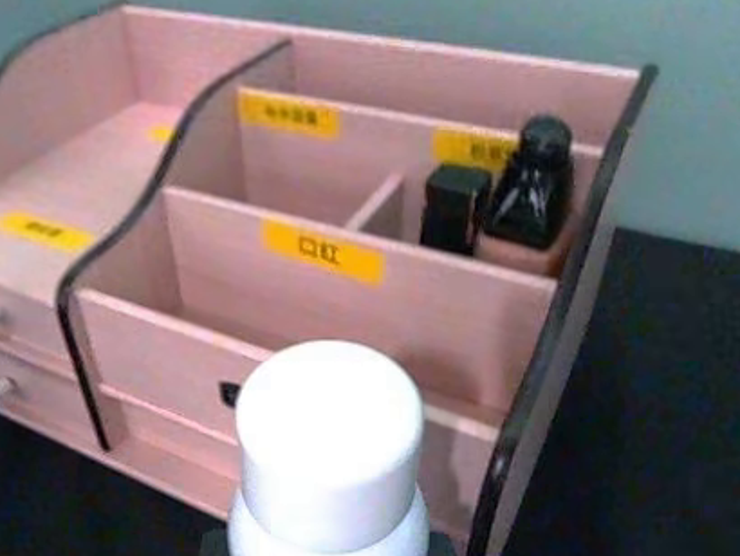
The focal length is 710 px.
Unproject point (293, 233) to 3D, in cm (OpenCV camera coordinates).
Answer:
(-2.9, -1.6, 26.7)

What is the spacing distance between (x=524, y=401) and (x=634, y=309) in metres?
0.222

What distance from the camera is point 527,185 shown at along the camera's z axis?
24.8 cm

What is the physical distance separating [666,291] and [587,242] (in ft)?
0.677

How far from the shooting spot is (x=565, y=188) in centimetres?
25.0

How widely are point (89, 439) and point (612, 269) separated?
304 mm

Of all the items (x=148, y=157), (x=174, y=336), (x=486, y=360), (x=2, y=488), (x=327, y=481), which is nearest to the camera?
(x=327, y=481)

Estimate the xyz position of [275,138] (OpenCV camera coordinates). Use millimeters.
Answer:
(-43, -63, 323)

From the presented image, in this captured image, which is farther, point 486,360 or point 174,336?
point 486,360

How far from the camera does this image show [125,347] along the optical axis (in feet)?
0.841

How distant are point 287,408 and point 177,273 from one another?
0.670ft

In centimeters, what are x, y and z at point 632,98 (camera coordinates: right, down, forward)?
(9.5, -6.5, 27.5)

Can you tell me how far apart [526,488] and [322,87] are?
213 mm

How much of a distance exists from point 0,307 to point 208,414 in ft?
0.345

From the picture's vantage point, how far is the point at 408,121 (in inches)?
11.53

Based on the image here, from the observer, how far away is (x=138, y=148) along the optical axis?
366 mm

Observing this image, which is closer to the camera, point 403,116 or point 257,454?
point 257,454

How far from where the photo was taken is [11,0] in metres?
0.583

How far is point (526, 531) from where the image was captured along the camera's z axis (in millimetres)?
280

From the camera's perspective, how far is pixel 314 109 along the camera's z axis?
30.7cm

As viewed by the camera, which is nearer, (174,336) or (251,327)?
(174,336)

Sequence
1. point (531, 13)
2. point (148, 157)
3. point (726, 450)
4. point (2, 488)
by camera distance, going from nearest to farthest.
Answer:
1. point (2, 488)
2. point (726, 450)
3. point (148, 157)
4. point (531, 13)

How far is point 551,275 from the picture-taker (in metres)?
0.253
